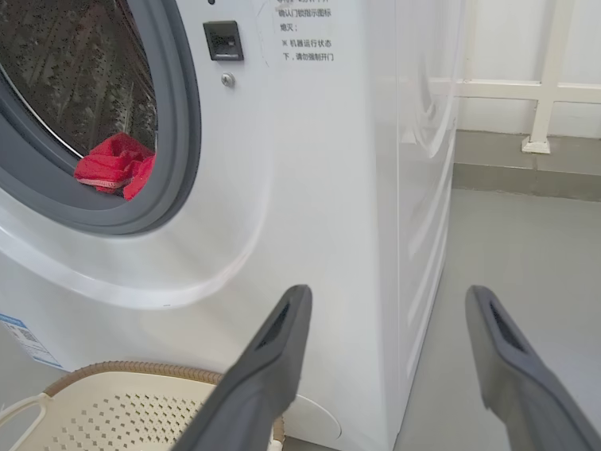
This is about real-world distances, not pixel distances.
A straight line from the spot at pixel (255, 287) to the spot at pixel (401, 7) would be 8.8 in long.
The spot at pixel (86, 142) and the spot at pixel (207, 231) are 11.3 in apart.
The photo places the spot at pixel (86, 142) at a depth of 20.9 in.
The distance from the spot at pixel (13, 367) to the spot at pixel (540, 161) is 43.8 in.
